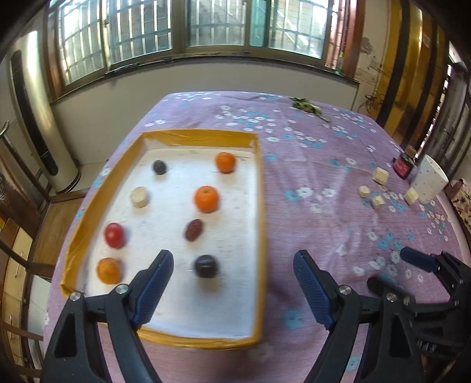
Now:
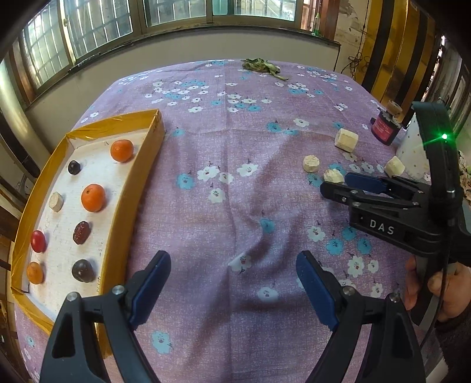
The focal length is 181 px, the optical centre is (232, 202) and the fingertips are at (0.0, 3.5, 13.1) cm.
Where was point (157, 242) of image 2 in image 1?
[282, 239]
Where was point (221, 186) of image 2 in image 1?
[317, 202]
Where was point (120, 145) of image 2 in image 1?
[227, 157]
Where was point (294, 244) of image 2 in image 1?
[363, 241]
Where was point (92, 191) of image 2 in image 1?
[211, 192]
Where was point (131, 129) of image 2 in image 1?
[225, 145]
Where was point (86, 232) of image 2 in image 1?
[199, 230]
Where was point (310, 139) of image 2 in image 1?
[359, 174]
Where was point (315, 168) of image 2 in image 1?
[367, 194]
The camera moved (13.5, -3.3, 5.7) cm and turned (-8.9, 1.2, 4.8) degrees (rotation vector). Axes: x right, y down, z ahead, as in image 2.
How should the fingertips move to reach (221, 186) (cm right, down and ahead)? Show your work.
In image 1: (317, 202)
Lens distortion: too large to triangulate
Depth by eye ≈ 20.1 cm
Right of the camera = (x - centre x) * depth / focal length = (221 - 232) * 20.1 / 181 = -1.2 cm
Down from the camera = (y - centre y) * depth / focal length = (186 - 202) * 20.1 / 181 = -1.8 cm
From the fingertips = (right, down, depth) - fingertips = (-1.2, -1.8, 20.1) - (0.0, 3.5, 13.1) = (-1.2, -5.3, 7.0) cm
Is that point where the fingertips would close? no
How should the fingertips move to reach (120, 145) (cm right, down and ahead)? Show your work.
In image 1: (227, 157)
Lens distortion: too large to triangulate
Depth by eye ≈ 20.6 cm
Right of the camera ≈ -15.5 cm
Down from the camera ≈ -7.9 cm
From the fingertips = (right, down, depth) - fingertips = (-15.5, -7.9, 20.6) - (0.0, 3.5, 13.1) = (-15.5, -11.4, 7.5) cm
Is that point where the fingertips would close? no
